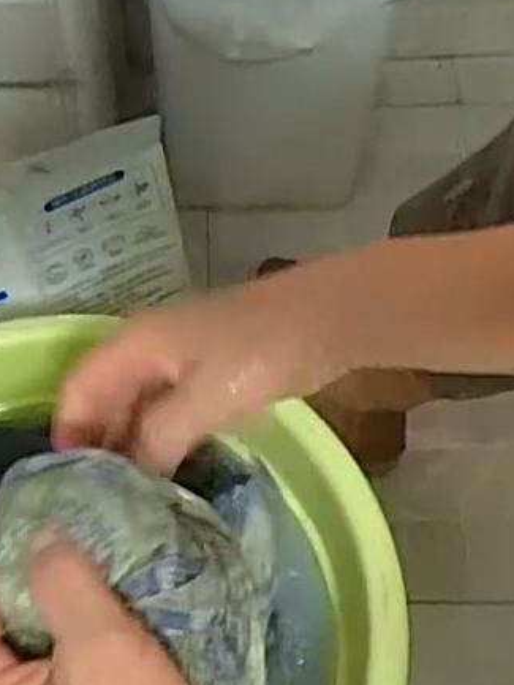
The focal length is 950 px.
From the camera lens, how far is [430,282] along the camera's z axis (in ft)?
1.26

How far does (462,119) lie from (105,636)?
0.93 m

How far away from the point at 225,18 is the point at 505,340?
1.756ft

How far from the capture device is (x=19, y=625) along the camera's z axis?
29.9cm

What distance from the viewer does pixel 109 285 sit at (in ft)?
2.57

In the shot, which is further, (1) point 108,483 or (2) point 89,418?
(2) point 89,418

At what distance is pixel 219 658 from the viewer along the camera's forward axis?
1.087ft

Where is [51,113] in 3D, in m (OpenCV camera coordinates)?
(-0.163, -0.180, 0.746)

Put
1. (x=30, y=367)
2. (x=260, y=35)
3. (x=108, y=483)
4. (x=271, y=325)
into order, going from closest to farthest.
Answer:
(x=108, y=483), (x=271, y=325), (x=30, y=367), (x=260, y=35)

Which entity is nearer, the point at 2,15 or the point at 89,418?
the point at 89,418

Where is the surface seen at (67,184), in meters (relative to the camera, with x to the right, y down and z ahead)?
(-0.141, -0.117, 0.700)

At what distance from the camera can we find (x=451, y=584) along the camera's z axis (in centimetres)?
80.6

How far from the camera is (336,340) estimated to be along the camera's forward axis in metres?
0.39

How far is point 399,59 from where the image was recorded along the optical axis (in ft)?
3.80

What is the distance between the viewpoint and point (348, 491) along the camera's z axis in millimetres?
506

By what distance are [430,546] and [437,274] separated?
494 mm

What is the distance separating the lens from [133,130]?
2.247 ft

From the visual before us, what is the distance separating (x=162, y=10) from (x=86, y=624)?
655 millimetres

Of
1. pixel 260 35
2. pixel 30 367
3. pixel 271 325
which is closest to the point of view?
pixel 271 325

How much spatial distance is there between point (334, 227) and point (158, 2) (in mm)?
353

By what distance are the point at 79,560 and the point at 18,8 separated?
0.49 meters

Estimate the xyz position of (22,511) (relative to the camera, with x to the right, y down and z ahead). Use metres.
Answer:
(-0.079, 0.057, 0.314)

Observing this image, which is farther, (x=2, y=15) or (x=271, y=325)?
(x=2, y=15)
